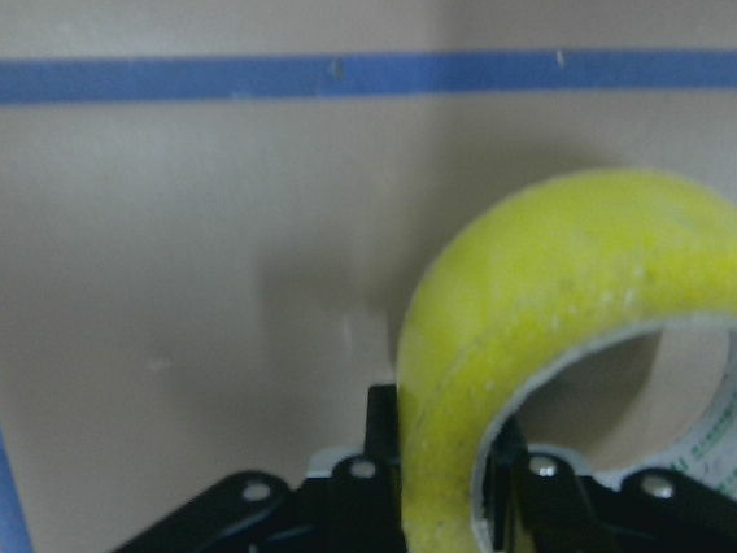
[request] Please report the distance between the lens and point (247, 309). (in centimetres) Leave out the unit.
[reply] 16.9
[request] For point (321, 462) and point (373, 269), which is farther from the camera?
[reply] point (373, 269)
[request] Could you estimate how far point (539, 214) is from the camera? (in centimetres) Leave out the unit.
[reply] 13.7
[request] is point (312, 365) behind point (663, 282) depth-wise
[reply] yes
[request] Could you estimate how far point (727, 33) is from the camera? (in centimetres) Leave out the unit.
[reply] 15.7
